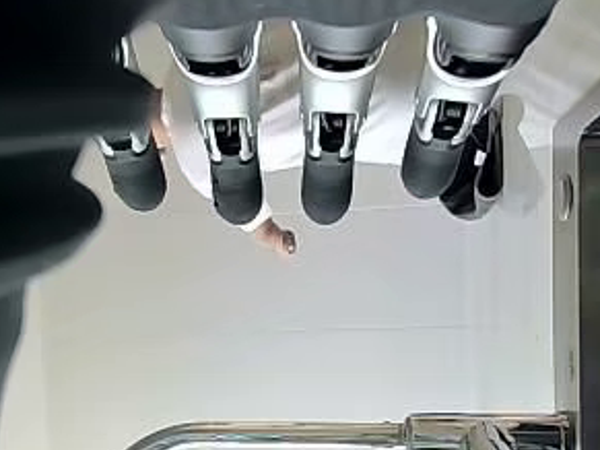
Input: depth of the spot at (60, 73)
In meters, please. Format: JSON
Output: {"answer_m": 0.059}
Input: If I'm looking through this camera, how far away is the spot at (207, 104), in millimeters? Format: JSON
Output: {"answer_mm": 152}
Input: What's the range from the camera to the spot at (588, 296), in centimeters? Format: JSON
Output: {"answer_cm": 48.8}
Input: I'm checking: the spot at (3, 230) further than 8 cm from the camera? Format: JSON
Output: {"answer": false}
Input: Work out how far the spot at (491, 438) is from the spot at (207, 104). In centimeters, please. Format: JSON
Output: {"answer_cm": 41.0}
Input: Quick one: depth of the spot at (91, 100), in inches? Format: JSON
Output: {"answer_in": 2.5}
